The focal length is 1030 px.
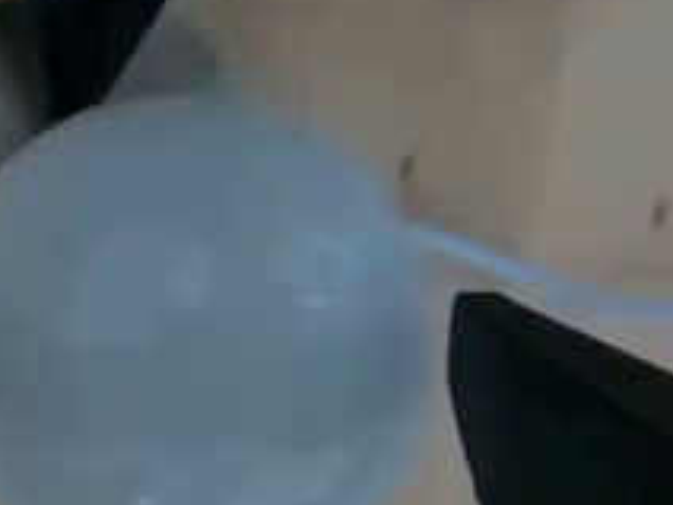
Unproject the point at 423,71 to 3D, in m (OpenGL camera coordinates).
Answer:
(0.021, 0.045, -0.265)

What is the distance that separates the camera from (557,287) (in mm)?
287

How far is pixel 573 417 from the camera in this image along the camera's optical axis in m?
0.09

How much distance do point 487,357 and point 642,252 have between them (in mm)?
202

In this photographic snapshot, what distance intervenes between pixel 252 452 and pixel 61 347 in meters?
0.02

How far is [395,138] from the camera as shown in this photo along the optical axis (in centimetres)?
26.6

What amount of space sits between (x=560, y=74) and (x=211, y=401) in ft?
0.61

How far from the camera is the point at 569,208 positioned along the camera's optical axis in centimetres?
28.5

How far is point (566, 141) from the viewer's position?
28.2 centimetres

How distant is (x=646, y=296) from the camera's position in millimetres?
297

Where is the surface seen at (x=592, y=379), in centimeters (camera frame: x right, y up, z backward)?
(1.9, -1.0, -9.0)

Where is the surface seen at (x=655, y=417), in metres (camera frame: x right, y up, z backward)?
(0.022, -0.012, -0.083)

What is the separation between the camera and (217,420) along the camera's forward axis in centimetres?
11.5

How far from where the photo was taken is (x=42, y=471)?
0.11 metres

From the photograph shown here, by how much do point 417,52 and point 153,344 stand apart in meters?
0.17

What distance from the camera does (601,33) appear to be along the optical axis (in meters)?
0.28
